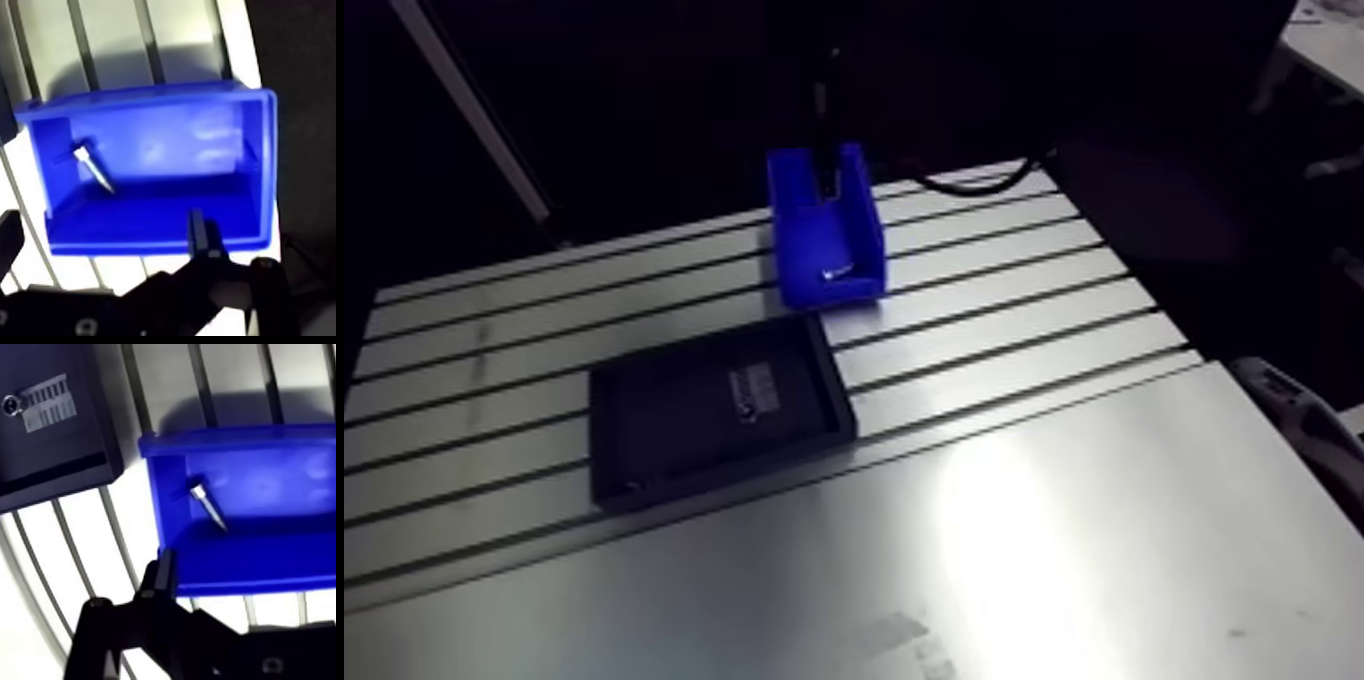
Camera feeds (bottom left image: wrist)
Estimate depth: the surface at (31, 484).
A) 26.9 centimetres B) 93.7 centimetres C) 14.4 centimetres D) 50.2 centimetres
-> A) 26.9 centimetres
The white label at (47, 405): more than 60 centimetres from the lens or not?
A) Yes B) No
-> B) No
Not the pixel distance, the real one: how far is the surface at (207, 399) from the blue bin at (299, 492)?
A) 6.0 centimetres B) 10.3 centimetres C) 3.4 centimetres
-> B) 10.3 centimetres
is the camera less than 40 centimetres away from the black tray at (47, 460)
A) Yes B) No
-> A) Yes
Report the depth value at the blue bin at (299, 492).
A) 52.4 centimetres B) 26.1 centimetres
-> B) 26.1 centimetres
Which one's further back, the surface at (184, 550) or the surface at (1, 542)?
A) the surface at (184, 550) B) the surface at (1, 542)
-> B) the surface at (1, 542)
